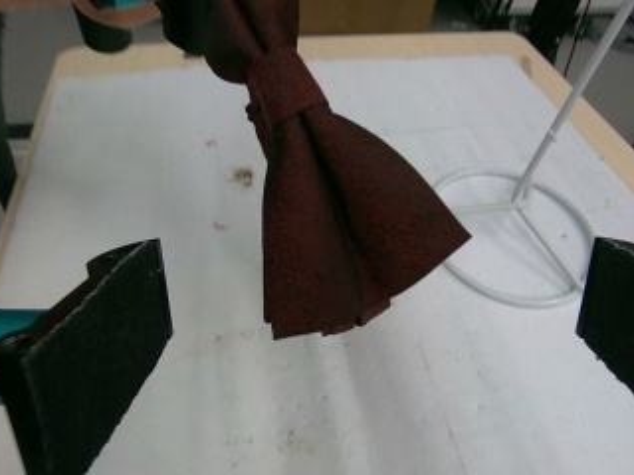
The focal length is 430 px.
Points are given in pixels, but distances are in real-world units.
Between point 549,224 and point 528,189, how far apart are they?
0.113 ft

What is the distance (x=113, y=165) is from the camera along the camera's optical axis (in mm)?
362

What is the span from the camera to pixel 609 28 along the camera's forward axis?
0.225 m

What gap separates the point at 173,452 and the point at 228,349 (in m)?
0.062

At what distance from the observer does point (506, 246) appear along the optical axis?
329 millimetres

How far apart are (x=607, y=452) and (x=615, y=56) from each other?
236.0 cm

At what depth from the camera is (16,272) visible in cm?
29.2

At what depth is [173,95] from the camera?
1.406 feet

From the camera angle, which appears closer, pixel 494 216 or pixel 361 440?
pixel 361 440

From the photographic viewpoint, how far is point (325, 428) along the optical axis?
0.238 metres

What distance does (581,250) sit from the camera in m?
0.330

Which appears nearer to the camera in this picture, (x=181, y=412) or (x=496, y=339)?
(x=181, y=412)

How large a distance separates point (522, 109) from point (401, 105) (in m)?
0.130

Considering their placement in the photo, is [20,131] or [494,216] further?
[20,131]

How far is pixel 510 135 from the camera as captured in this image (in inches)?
16.52

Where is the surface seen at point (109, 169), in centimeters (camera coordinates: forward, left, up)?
(35.9, 17.1, 5.7)

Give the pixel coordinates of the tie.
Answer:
(343, 226)

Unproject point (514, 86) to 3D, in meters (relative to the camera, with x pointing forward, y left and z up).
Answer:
(0.478, -0.222, 0.171)
